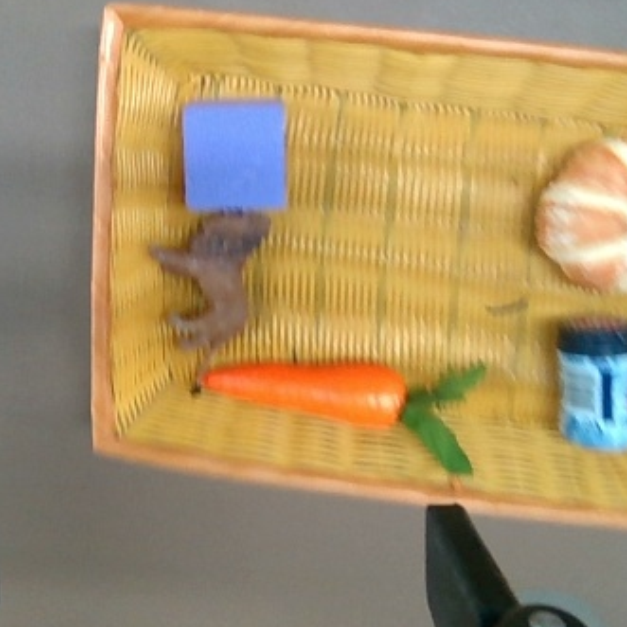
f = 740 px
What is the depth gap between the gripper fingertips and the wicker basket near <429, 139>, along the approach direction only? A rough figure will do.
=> 33 centimeters from the fingertips.
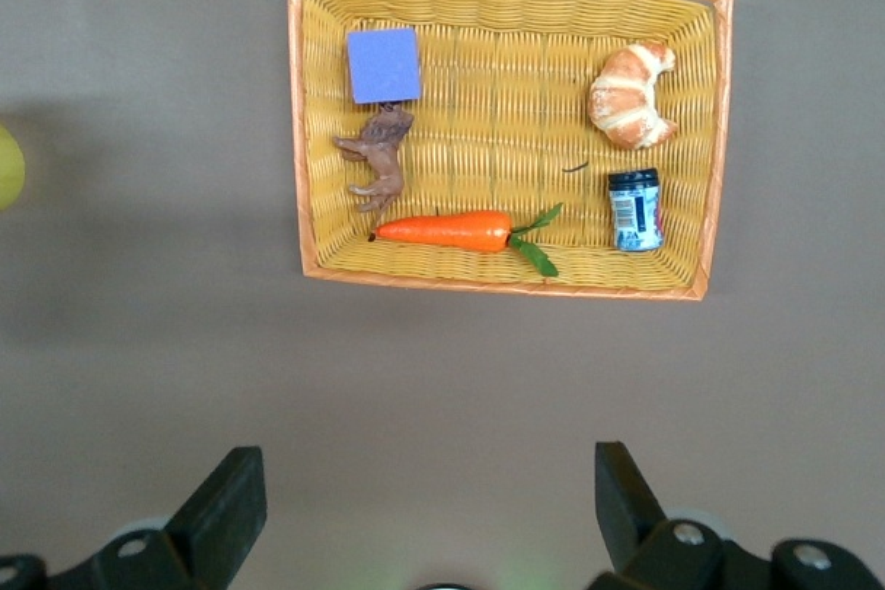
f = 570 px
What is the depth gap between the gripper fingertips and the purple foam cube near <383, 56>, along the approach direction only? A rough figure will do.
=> 36 centimeters from the fingertips.
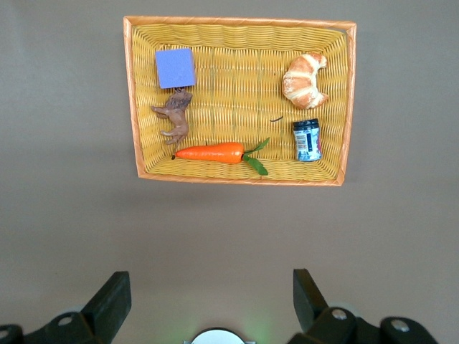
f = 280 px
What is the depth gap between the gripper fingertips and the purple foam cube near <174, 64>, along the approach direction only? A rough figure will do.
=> 34 centimeters from the fingertips.
